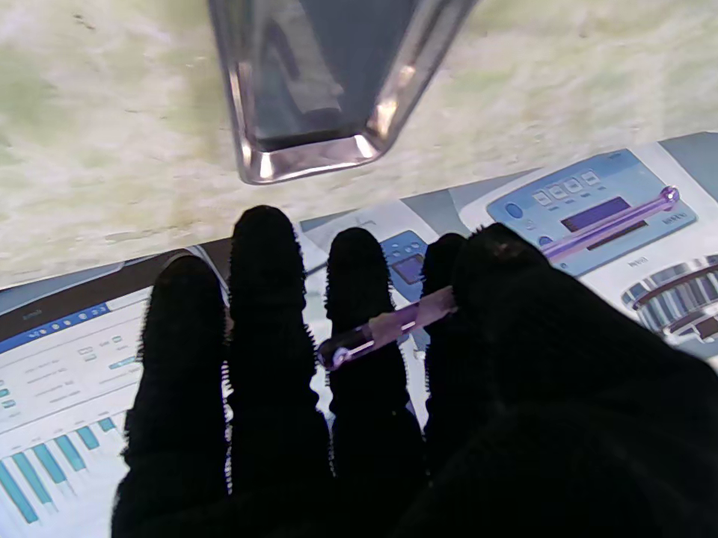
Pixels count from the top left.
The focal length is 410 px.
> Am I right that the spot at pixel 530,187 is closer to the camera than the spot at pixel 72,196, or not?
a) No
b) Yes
a
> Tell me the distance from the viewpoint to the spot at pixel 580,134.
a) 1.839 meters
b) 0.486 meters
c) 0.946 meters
b
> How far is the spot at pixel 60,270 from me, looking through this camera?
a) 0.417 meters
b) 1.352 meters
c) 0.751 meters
a
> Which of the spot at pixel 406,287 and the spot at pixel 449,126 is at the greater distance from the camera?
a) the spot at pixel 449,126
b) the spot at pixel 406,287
b
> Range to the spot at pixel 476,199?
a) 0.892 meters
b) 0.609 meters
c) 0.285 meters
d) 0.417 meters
b
